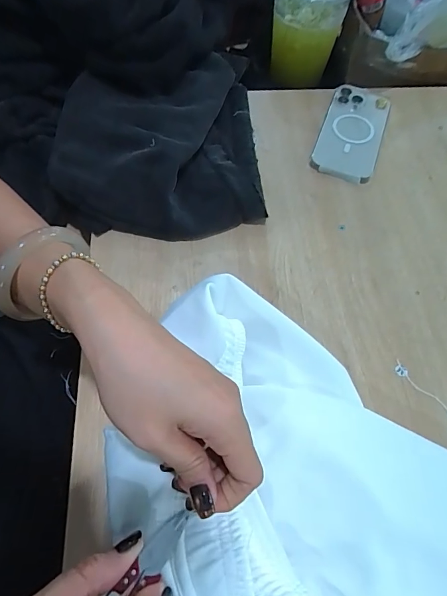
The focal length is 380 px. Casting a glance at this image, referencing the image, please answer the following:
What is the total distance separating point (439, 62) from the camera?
0.518 m

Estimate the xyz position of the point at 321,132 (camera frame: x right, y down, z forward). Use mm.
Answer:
(128, -215, 485)

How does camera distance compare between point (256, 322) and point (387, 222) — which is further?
point (387, 222)

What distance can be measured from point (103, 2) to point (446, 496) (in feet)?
1.765

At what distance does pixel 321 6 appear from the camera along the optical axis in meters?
0.494

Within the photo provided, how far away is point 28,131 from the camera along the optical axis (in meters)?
0.456

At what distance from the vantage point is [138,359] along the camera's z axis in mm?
200

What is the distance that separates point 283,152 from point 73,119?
0.823ft

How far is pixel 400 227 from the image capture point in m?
0.435

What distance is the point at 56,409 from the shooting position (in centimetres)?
34.5

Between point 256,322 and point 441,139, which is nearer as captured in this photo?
point 256,322

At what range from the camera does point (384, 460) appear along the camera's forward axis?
0.286 meters

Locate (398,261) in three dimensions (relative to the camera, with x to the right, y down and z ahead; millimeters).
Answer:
(193, -40, 417)

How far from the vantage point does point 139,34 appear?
1.342 ft

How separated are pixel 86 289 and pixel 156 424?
8.3cm

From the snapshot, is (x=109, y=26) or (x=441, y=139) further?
(x=441, y=139)

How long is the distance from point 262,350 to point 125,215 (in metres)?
0.208

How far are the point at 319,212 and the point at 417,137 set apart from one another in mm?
194

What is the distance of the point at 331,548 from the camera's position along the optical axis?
26.1 centimetres

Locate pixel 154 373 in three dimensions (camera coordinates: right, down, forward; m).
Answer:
(-0.036, 0.039, 0.199)

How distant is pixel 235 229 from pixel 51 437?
0.270 m

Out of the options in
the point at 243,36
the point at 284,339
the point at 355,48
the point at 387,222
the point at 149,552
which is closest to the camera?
the point at 149,552

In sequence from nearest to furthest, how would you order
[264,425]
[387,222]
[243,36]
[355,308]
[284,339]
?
1. [264,425]
2. [284,339]
3. [355,308]
4. [387,222]
5. [243,36]
